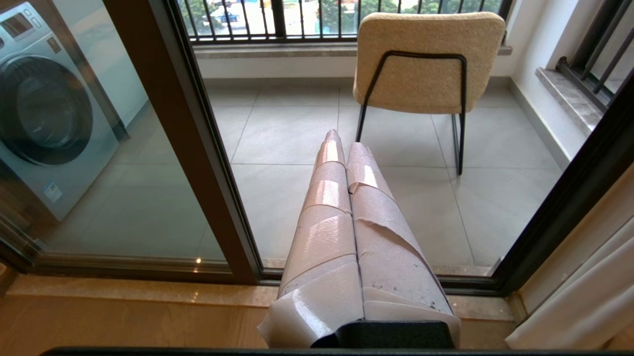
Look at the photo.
Guess how far the silver-grey washing machine seen at (44, 108) is from the lens. Report lengths in millimetres. No need to be exact. -> about 744 mm
closer one? the spot at (324, 51) / the spot at (163, 219) -> the spot at (163, 219)
Work out how far the spot at (99, 20) is from the camera's viewpoint. Report lengths in millimetres. No need to be exact. -> about 573 mm
What depth does the camera see the spot at (109, 21) at in millimetres? No need to be exact. -> about 573 mm
